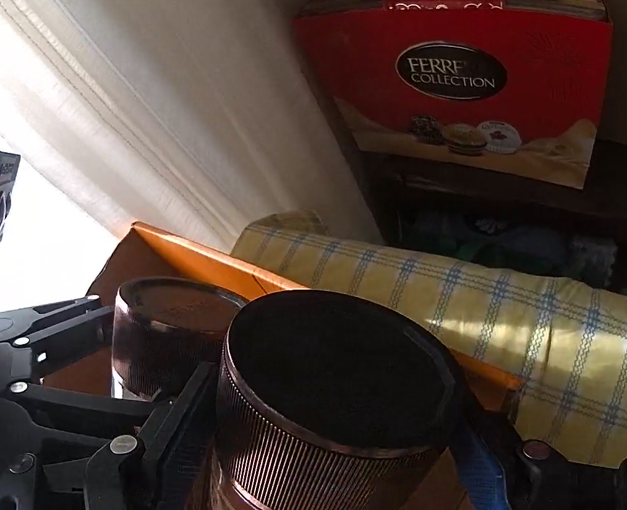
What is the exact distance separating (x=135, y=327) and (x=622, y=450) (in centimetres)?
23.5

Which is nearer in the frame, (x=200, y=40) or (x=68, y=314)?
(x=68, y=314)

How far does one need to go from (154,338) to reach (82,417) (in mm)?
38

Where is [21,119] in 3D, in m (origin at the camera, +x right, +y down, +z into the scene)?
(-0.153, -0.072, 0.146)

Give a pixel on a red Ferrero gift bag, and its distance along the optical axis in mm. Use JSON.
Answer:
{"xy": [457, 77], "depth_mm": 340}

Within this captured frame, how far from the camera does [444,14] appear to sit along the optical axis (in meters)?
0.281

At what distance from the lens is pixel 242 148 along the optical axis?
0.340 m

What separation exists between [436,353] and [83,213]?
0.765 feet

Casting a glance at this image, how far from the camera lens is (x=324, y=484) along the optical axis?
7.3cm

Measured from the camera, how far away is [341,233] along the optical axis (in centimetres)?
47.0

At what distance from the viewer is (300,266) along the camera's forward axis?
0.872ft

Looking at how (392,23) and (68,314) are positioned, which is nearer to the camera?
(68,314)

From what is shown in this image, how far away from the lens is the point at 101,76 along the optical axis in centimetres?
19.7

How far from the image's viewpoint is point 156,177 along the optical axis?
0.777 feet

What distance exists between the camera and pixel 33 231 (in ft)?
0.715

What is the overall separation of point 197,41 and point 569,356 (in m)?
0.320

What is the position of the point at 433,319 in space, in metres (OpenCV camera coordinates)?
(0.068, 0.036, 0.205)

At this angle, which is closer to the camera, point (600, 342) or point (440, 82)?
point (600, 342)
